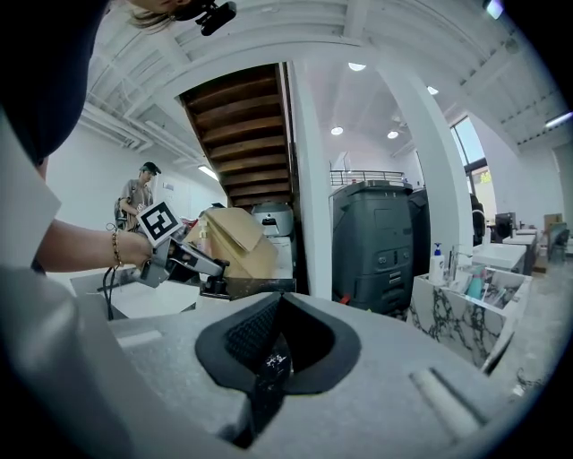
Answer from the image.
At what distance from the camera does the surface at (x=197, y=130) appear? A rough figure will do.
1.4 m

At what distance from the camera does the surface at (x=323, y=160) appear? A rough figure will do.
0.7 m

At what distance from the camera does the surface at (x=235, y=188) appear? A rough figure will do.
2.4 m

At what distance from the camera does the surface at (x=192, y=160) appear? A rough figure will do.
2.3 m

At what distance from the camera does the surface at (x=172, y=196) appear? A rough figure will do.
2.4 m

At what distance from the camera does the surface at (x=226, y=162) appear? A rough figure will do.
1.9 m

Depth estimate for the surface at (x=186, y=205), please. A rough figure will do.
2.8 m

